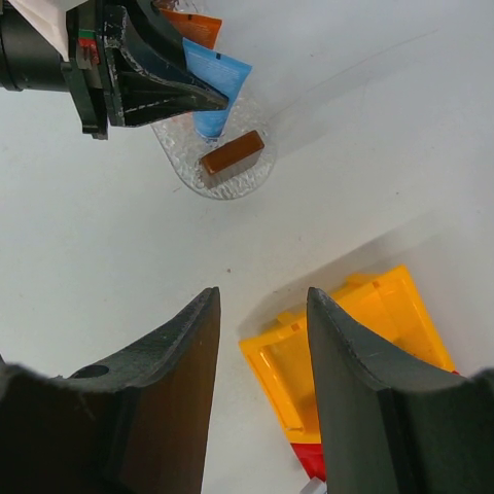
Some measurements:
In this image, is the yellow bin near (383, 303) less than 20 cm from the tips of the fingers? No.
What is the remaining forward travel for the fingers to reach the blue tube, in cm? ~17.8 cm.
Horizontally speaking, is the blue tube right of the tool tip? No.
